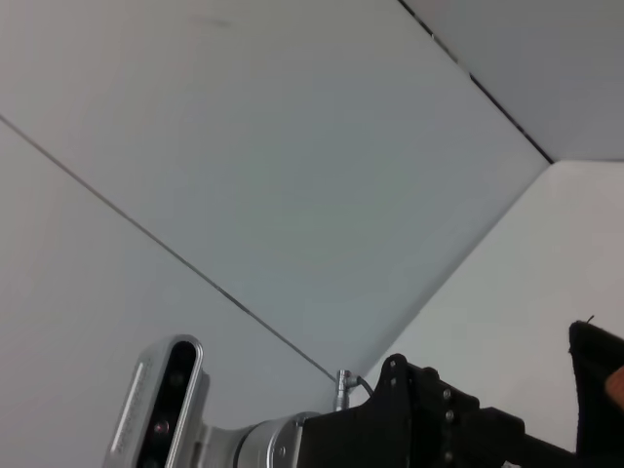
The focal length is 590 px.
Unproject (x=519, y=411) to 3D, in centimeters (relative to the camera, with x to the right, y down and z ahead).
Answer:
(17.8, 15.6, 52.8)

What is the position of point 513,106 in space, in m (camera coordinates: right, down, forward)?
(0.244, -0.161, 0.745)

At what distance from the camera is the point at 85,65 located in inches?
25.05

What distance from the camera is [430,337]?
71.7 centimetres

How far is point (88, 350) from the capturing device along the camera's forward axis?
0.689 m

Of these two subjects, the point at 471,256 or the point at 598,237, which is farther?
the point at 471,256

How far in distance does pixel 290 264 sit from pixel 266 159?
13.3 cm

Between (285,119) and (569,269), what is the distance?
13.92 inches

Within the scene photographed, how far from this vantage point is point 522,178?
788 mm

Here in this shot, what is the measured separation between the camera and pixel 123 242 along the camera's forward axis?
0.676 metres

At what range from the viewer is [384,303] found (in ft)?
2.526

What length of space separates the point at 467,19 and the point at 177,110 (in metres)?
0.341

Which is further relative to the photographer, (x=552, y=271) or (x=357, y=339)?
(x=357, y=339)

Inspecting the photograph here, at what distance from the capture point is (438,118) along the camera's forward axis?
74.4cm

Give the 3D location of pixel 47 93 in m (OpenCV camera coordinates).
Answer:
(-0.287, -0.151, 0.632)

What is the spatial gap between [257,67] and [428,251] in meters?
0.316

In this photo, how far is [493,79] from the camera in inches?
28.53

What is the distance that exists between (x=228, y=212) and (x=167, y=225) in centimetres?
7.2

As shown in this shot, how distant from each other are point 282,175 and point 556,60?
1.053 feet

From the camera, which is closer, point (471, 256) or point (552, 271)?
point (552, 271)

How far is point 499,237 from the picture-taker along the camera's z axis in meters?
0.760
